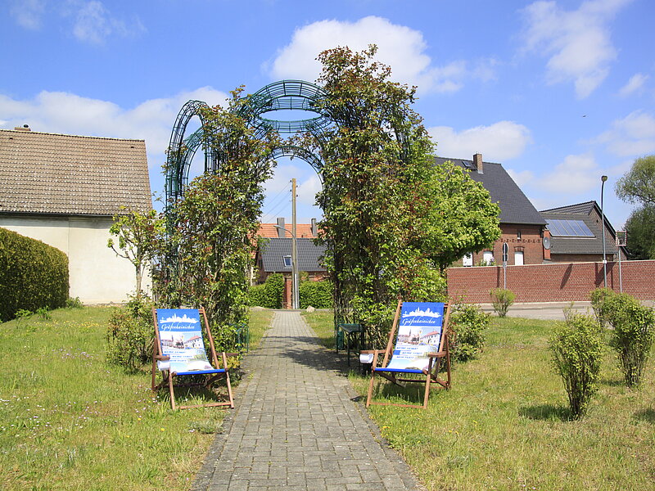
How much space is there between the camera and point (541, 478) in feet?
13.3

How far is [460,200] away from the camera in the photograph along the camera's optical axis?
1961 centimetres

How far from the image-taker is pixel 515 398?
6641 millimetres

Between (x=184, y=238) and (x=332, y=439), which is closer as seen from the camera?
(x=332, y=439)

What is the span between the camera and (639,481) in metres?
3.95

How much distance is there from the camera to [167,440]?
4949mm

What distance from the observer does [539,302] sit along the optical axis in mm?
31422

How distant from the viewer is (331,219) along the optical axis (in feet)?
29.1

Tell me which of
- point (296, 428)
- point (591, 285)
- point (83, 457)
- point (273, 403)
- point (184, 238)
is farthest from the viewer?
point (591, 285)

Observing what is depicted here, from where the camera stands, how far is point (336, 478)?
4.16 m

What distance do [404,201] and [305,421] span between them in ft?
13.1

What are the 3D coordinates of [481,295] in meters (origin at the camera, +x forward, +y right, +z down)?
(32.53, 8.98, 2.90)

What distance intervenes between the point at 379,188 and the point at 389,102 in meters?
1.60

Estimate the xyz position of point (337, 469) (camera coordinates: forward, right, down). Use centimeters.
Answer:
(436, 8, 176)

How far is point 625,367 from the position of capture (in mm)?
6801

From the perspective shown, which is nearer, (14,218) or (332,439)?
(332,439)

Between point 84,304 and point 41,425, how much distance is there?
18.0m

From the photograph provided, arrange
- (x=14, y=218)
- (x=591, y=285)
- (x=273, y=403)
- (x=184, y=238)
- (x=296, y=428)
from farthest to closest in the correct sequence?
1. (x=591, y=285)
2. (x=14, y=218)
3. (x=184, y=238)
4. (x=273, y=403)
5. (x=296, y=428)

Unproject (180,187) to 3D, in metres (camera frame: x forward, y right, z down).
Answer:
(9.14, -2.41, -0.95)

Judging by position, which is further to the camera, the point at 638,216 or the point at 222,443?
the point at 638,216

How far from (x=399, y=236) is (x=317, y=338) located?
6743 mm

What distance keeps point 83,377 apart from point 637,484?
6.51m

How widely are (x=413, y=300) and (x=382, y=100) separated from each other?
318 centimetres
